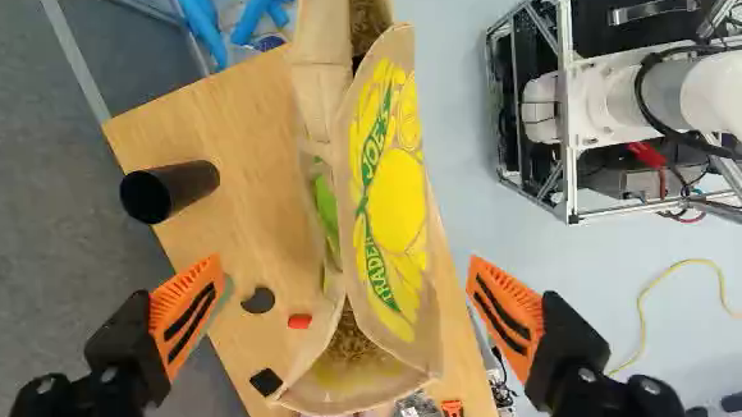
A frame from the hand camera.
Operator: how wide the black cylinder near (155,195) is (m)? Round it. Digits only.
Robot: 0.08
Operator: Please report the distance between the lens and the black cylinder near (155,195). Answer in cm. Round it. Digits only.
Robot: 54
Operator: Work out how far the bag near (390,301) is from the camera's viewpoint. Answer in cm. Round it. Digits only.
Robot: 41
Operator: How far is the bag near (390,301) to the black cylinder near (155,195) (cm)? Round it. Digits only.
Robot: 44
